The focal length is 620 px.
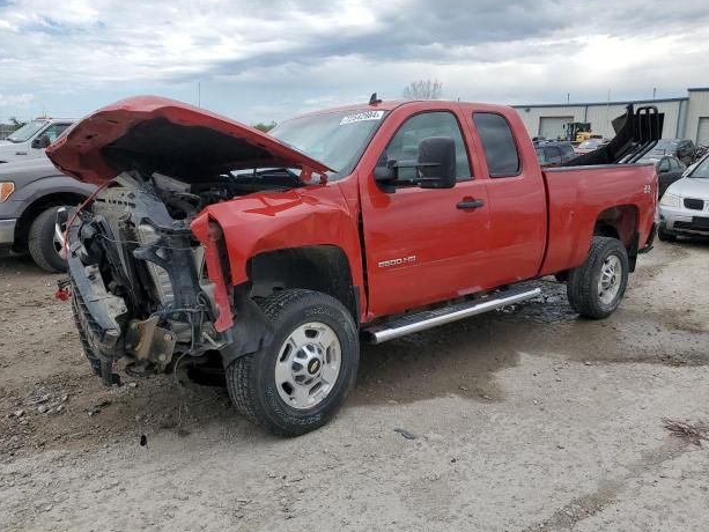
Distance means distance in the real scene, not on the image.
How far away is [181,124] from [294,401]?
5.58 feet

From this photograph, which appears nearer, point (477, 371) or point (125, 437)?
point (125, 437)

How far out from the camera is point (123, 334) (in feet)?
11.2

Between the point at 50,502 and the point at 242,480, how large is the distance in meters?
0.94

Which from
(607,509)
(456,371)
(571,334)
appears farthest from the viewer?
(571,334)

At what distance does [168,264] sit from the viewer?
3282 millimetres

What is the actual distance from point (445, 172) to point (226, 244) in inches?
57.4

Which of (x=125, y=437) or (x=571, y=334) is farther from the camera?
(x=571, y=334)

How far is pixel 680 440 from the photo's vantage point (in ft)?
12.3

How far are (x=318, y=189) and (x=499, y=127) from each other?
2056 millimetres

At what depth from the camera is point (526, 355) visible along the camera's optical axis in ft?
17.3

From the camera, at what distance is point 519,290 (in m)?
5.43

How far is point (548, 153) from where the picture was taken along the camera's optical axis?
1372cm

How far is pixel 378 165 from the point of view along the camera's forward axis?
415 cm

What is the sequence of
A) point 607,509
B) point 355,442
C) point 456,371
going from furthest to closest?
point 456,371
point 355,442
point 607,509

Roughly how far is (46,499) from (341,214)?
219cm

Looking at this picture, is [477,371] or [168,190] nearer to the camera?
[168,190]

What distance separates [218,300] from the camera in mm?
3241

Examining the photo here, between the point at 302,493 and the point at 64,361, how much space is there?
2717 mm

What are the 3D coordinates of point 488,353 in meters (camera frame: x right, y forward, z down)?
(1.15, 5.32, 0.75)

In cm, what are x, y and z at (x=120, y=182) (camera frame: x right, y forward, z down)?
(-145, 387, -52)

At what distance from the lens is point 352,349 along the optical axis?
3900 millimetres

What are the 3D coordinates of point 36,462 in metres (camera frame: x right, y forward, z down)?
(-1.77, 3.48, 1.09)
